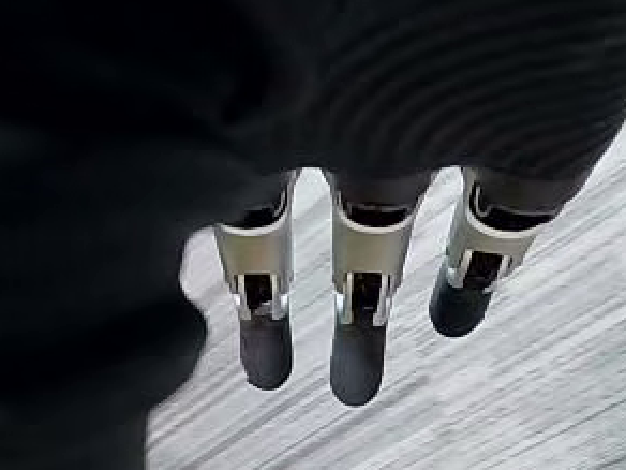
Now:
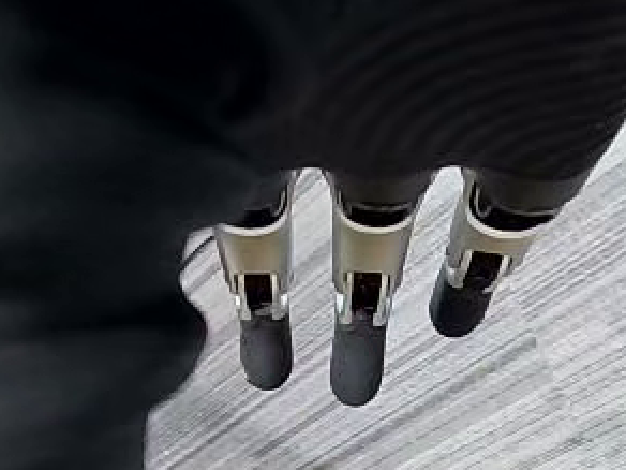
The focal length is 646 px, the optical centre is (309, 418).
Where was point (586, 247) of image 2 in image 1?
hidden
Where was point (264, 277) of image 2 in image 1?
on the gripper
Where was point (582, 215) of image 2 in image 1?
hidden
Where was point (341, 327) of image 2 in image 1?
on the gripper
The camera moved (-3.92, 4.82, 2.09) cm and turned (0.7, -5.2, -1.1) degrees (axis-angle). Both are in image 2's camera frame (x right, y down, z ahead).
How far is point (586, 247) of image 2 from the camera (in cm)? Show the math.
Same point in image 1: hidden, so can't triangulate
Depth by eye ≈ 65.0 cm
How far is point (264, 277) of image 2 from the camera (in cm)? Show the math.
Same point in image 1: it moves with the camera, so can't triangulate
Depth by eye ≈ 14.1 cm
